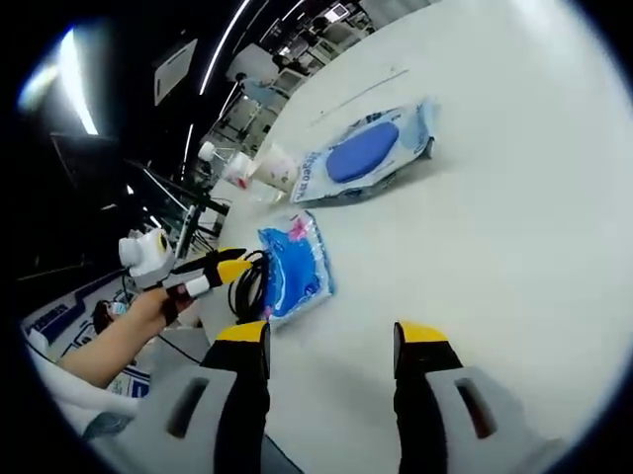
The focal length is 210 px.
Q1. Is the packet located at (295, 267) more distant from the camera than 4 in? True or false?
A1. true

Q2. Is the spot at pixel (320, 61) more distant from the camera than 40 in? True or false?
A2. true

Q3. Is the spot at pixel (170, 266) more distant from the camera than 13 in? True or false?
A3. false

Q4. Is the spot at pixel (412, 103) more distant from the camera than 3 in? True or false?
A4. true

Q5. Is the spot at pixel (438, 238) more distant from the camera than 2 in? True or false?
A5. true

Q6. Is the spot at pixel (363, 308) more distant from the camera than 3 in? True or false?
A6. true

